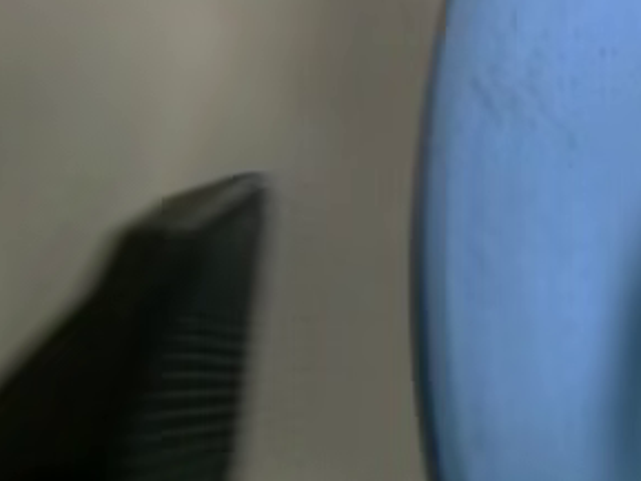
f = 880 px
What is the distance between the camera and the surface at (622, 240)? Give it in cm. Round it. Say it as you would aloud.
Ten centimetres.
Depth of the surface at (151, 227) from the viewer? Give it in cm. Round it. Say it as you would aloud.
Eight centimetres.
What's the depth of the surface at (628, 391) in this frame? Give it in cm. Round it. Say it as you would aloud.
Ten centimetres.
Is the surface at (573, 162) less than 7.9 centimetres out from the lens? Return a boolean.
False
distance from camera to the surface at (156, 298)? Give it in cm. Round it. Say it as you would aloud.
Seven centimetres.
what is distance of the surface at (515, 231) to the camera
Give it in cm. Round it. Say it as you would aloud.
Nine centimetres.
Less than 4.7 centimetres between the lens and the surface at (222, 457)? Return a boolean.
False
